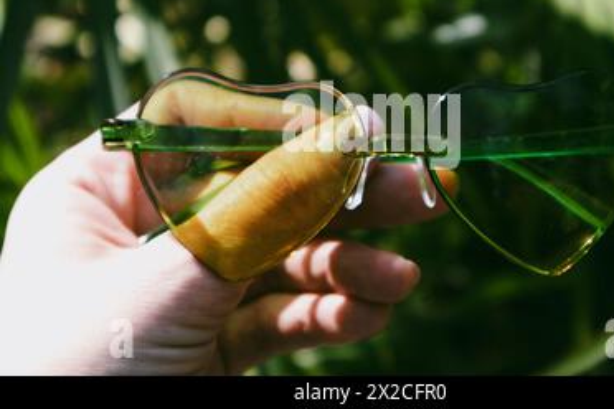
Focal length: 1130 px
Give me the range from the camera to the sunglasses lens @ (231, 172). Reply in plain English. It's roughly 28.4 cm from the lens.
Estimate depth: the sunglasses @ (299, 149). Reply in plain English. It's 28.2 cm away.
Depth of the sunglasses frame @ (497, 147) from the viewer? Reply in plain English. Maybe 30.9 cm.
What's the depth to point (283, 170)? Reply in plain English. About 28.0 cm from the camera.
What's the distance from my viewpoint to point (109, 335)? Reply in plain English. Depth: 28.0 cm.
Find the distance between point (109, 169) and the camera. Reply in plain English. It's 31.4 cm away.
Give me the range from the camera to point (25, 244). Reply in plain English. Somewhere near 28.6 cm.
